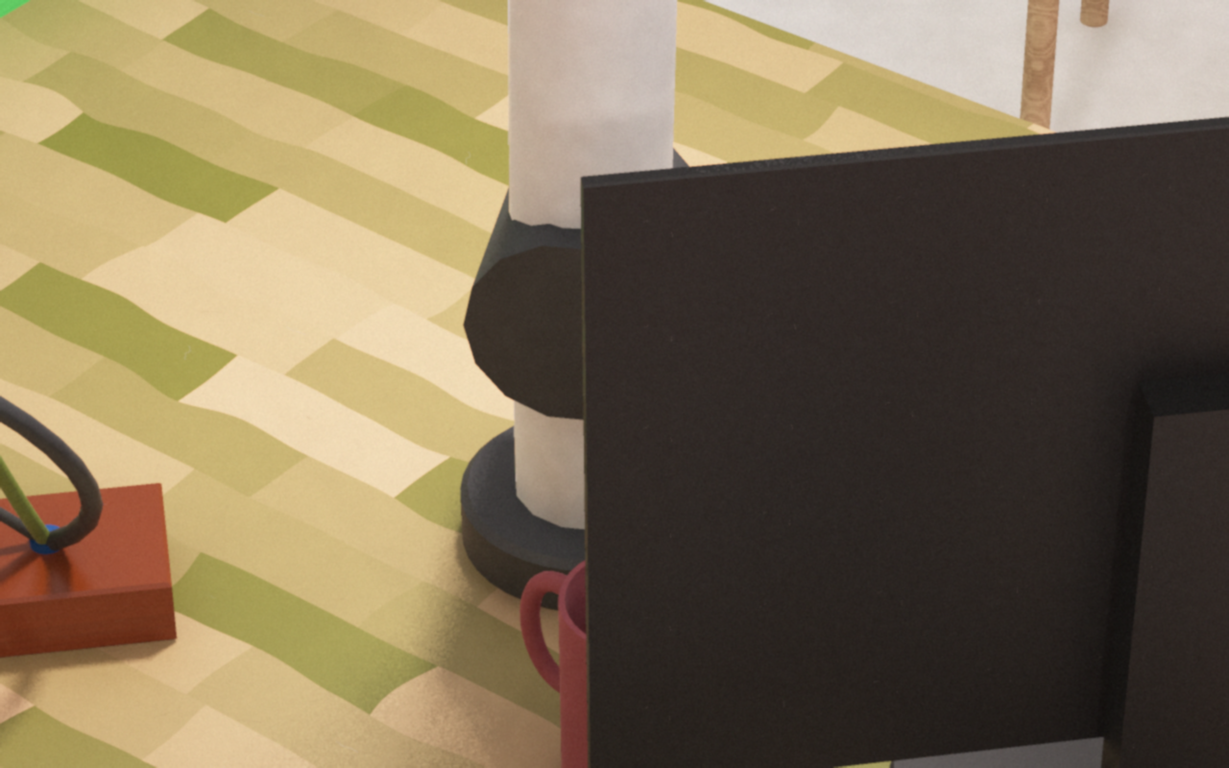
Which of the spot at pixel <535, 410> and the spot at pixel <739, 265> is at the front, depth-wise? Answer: spot at pixel <739, 265>
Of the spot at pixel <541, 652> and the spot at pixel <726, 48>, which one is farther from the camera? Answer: spot at pixel <726, 48>
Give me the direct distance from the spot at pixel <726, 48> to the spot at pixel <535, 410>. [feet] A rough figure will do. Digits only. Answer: 2
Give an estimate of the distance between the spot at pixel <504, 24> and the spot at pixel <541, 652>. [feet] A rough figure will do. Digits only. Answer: 2
